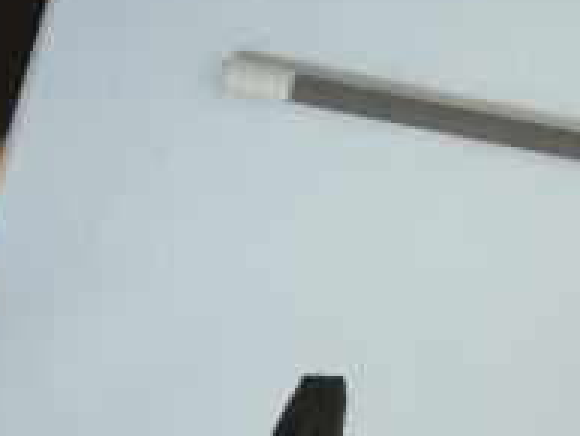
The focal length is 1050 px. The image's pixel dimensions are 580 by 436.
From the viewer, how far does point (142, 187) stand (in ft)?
0.836

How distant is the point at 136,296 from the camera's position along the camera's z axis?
0.276 metres

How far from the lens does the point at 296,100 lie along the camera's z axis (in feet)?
0.740

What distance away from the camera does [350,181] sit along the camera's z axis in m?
0.245

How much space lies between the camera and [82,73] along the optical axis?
0.781ft

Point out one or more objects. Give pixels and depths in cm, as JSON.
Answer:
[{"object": "pencil", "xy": [521, 133], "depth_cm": 22.2}]

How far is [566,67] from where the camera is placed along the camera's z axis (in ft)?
0.713

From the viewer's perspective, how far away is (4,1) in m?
0.822
